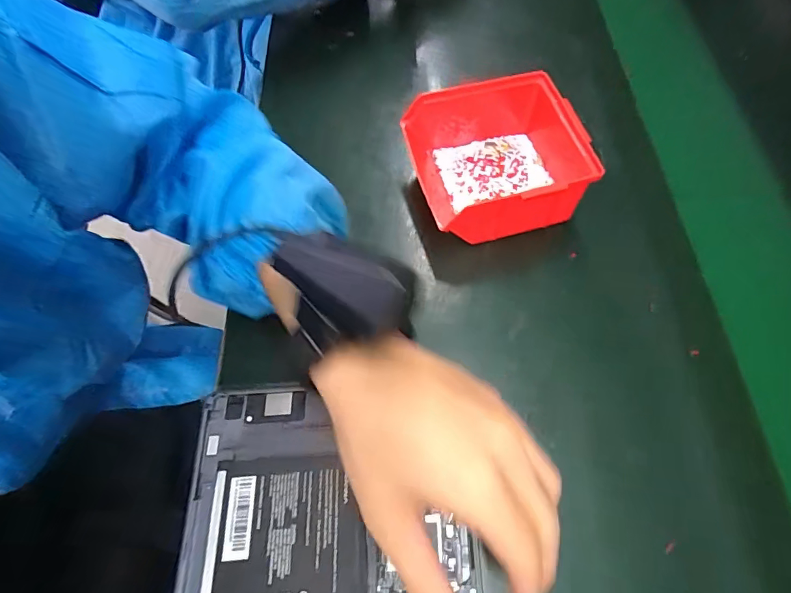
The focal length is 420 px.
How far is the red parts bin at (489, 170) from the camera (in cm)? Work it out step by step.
Edges: (416, 181), (591, 138)
Actual size ≈ 15.3 cm
Size in pixels = √((591 − 416)² + (181 − 138)²) = 180 px
Distance = focal length × actual size ÷ size in pixels = 420 × 15.3 ÷ 180 = 35.7 cm
